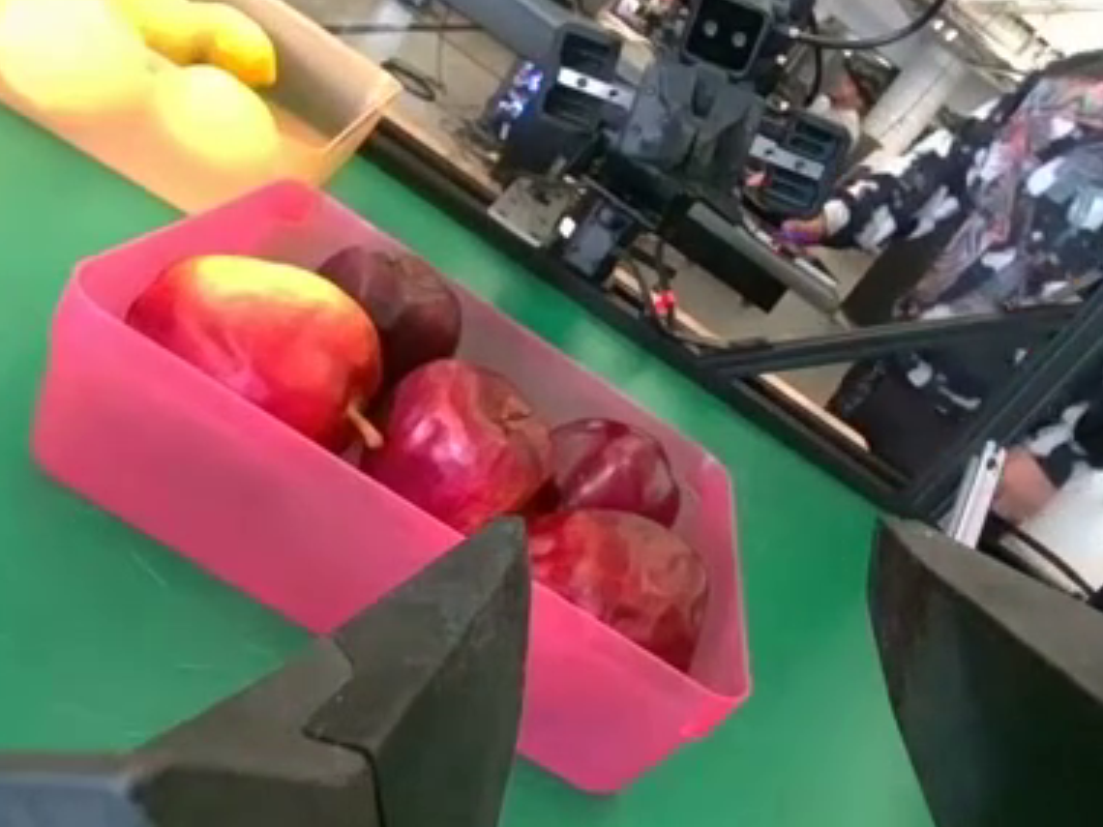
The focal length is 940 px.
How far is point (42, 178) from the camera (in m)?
0.437
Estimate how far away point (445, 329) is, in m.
0.409
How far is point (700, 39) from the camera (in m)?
0.566
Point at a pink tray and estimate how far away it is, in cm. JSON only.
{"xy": [155, 442], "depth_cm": 28.7}
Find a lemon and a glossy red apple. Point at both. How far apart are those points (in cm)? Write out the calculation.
Lemon: at (224, 123), depth ≈ 46.7 cm
Glossy red apple: at (465, 457), depth ≈ 33.9 cm
Difference in the image plane ≈ 21.2 cm
Depth difference = 46.7 − 33.9 = 12.8 cm
Distance = √(difference in the image plane² + depth difference²) = √(21.2² + 12.8²) = 24.8 cm
